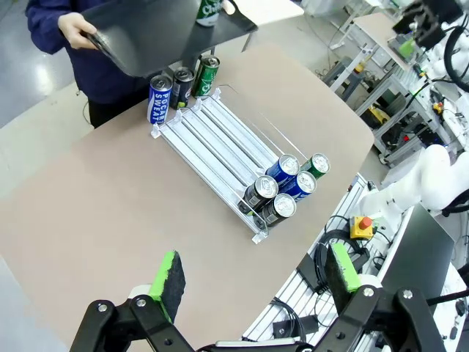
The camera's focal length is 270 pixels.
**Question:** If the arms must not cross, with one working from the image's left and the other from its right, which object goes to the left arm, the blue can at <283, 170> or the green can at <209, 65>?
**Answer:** The green can

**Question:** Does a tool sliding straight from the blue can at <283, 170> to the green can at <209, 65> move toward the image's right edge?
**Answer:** No

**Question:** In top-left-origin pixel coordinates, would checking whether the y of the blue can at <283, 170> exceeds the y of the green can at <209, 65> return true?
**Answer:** Yes

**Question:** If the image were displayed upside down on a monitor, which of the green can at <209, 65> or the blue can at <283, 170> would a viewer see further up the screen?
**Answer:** The blue can

